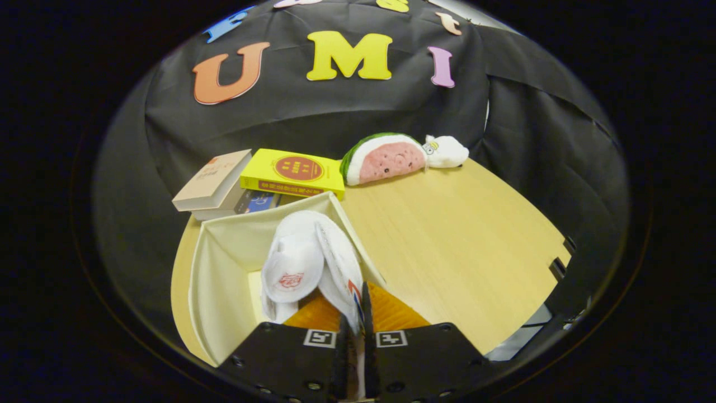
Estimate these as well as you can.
Estimate how far from the lens pixel 481,318 is.
Options: 43.6 cm | 200.3 cm | 20.3 cm | 93.4 cm
20.3 cm
Report the depth value at pixel 376,263.
Options: 74.4 cm | 32.1 cm | 48.9 cm
32.1 cm
Straight-line distance, pixel 481,318 to the worktop located at 458,246?
Options: 36.1 cm | 19.9 cm
19.9 cm
